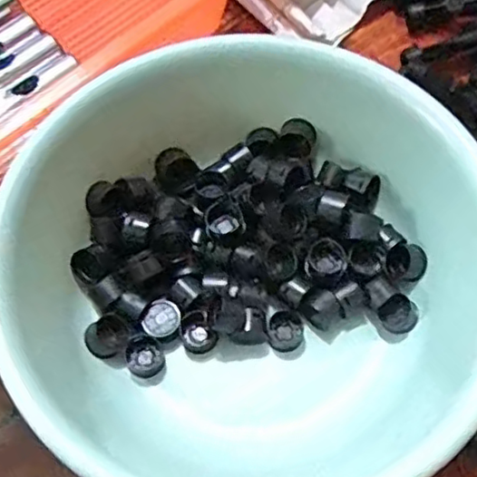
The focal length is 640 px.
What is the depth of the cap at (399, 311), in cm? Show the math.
Edge pixels: (385, 300), (411, 330)
Actual span ≈ 2.7 cm
Span in the image = √((411 - 385)² + (330 - 300)²) = 40 px
Depth = focal length · actual span / span in the image = 640 · 2.7 / 40 = 43.2 cm
